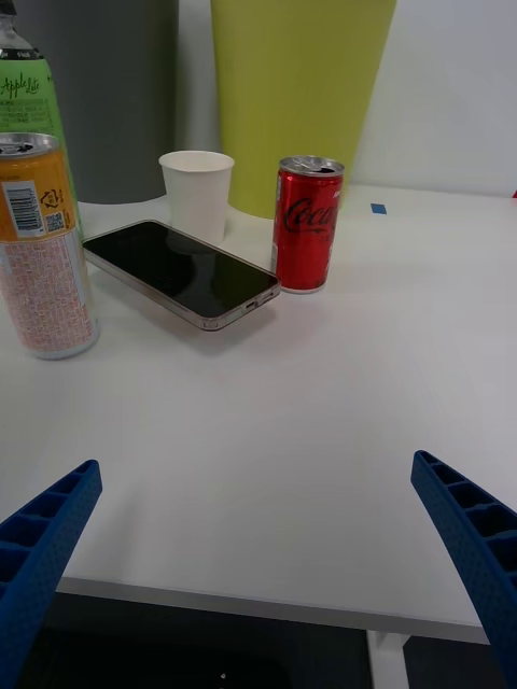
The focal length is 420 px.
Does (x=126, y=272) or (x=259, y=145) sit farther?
(x=259, y=145)

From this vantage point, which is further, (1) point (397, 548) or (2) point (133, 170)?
(2) point (133, 170)

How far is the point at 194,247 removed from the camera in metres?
0.353

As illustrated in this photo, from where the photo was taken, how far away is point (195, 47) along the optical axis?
0.545 meters

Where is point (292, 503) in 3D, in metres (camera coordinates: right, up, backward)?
(0.018, -0.080, -0.212)

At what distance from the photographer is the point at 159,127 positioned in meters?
0.511

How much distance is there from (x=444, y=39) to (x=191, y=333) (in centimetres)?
52.5

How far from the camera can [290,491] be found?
0.218 meters

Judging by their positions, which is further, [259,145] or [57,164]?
[259,145]

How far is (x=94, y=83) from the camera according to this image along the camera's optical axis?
44.0 centimetres

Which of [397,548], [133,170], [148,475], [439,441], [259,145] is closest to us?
[397,548]

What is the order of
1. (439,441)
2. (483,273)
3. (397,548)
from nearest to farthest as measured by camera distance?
(397,548)
(439,441)
(483,273)

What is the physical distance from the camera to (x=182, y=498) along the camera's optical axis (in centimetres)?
21.1

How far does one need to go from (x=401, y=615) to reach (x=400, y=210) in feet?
1.674

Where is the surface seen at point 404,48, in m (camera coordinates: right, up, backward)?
(0.192, 0.386, -0.544)

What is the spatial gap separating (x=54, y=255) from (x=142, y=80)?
32.5 centimetres

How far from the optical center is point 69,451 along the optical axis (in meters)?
0.228

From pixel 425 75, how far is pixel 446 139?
0.300ft

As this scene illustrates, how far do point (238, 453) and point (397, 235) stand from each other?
1.218 feet

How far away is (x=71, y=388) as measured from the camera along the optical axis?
0.266m

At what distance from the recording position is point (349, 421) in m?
0.259

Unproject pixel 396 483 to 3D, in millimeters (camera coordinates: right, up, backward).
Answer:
(75, -74, -225)

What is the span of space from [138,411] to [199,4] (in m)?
0.533
